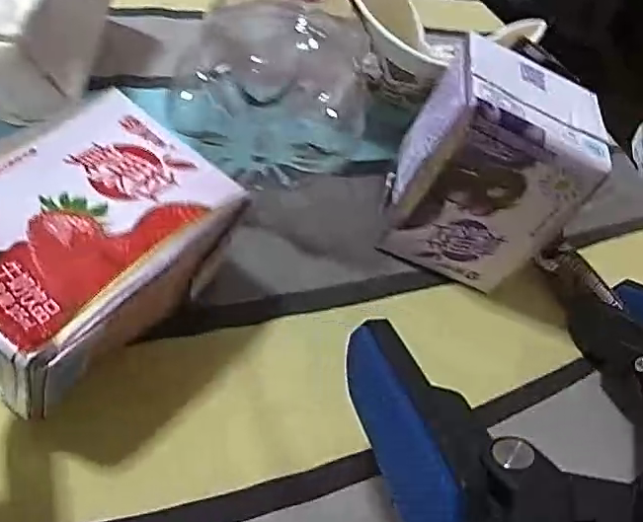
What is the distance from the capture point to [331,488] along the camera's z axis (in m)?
0.146

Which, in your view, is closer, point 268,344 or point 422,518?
point 422,518

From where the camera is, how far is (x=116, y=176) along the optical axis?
0.128m

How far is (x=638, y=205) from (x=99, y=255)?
0.295 m

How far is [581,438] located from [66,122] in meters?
0.186

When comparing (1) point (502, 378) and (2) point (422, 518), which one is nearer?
(2) point (422, 518)

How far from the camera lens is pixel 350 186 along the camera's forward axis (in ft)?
0.725

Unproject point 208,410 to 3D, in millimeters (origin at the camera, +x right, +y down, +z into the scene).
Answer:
(-26, 37, 146)

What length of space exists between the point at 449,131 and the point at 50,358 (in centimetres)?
11.8

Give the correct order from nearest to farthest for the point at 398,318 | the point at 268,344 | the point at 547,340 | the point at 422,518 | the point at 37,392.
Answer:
the point at 422,518
the point at 37,392
the point at 268,344
the point at 398,318
the point at 547,340

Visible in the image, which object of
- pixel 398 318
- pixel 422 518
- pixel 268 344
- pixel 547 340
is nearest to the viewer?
pixel 422 518

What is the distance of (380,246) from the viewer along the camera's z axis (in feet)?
0.671

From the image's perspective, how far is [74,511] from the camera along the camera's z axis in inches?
4.62

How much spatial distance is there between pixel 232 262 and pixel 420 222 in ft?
0.200

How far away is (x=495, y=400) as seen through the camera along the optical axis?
18.4 cm

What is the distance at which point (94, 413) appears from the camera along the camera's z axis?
0.133 metres

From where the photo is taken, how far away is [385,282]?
19.8 cm

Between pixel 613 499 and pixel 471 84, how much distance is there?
113mm

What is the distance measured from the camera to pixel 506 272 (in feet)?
0.666

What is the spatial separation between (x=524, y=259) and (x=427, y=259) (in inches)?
1.33

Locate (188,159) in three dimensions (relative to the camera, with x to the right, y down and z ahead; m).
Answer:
(-0.031, -0.024, 0.140)

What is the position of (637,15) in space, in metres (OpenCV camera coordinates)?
(0.465, -0.310, 0.722)

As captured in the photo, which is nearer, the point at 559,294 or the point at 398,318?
the point at 398,318
